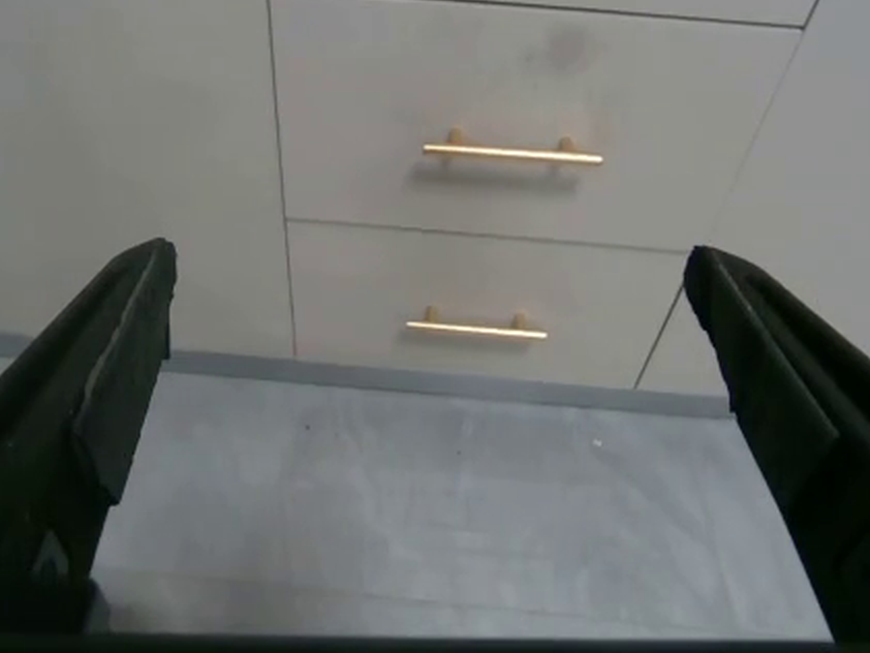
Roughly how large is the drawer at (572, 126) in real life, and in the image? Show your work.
Actual size: about 40.6 cm
Opposite edges: (280, 103), (750, 140)
Size in the image = sqrt((750 - 280)^2 + (140 - 103)^2) = 471 px
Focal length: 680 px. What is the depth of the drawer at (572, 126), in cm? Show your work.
Depth = focal length * actual size / size in the image = 680 * 40.6 / 471 = 58.6 cm
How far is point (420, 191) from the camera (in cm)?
64.0
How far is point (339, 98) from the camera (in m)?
0.574
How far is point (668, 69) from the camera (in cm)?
54.1
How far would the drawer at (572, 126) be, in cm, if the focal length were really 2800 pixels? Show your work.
Depth = focal length * actual size / size in the image = 2800 * 40.6 / 471 = 241.4 cm
